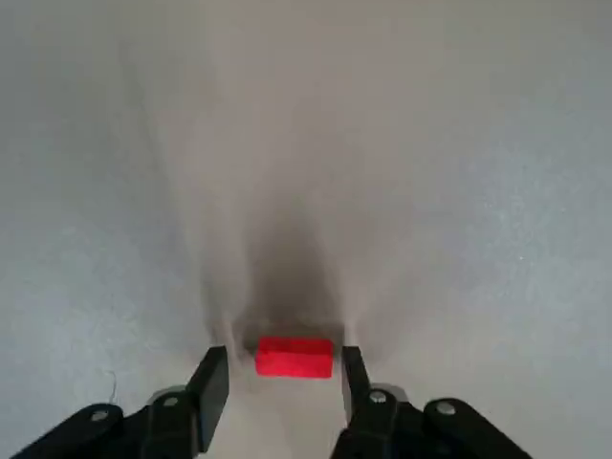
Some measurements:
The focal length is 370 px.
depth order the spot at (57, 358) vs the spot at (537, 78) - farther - the spot at (57, 358)
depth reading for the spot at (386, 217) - 0.148 m
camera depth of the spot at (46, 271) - 0.158 m
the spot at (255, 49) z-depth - 0.136 m
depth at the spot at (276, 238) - 0.152 m
